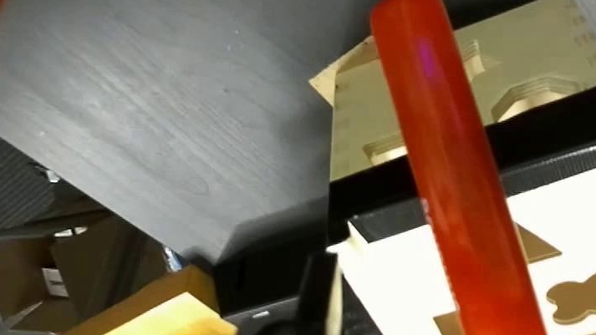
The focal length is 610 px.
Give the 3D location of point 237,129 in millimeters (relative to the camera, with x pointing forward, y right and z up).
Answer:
(407, -37, 24)

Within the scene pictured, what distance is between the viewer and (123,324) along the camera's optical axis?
497mm

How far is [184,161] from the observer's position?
16.83 inches

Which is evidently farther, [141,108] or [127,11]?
[141,108]

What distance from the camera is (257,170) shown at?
1.401 ft

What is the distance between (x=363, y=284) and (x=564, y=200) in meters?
0.098

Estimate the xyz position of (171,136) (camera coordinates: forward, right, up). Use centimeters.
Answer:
(41.5, -8.0, 1.9)

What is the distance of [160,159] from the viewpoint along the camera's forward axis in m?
0.428

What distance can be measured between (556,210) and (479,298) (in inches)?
5.37

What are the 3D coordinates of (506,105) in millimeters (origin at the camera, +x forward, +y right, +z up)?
(276, 96, 29)

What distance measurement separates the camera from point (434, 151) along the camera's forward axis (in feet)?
0.469

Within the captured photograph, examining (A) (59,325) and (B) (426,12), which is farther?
(A) (59,325)

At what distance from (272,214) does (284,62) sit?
0.125 m

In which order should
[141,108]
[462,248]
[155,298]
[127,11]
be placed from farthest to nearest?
[155,298] > [141,108] > [127,11] > [462,248]

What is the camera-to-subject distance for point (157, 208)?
456 mm

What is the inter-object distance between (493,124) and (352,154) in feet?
0.230

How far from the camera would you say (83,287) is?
1.111 metres

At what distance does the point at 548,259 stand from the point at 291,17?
0.193m

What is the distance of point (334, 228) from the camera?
0.267 meters

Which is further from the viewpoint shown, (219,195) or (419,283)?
(219,195)

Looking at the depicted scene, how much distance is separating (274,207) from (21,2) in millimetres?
195

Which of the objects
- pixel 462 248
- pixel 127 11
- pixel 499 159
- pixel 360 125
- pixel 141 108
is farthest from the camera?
pixel 141 108

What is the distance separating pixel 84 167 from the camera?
1.429ft
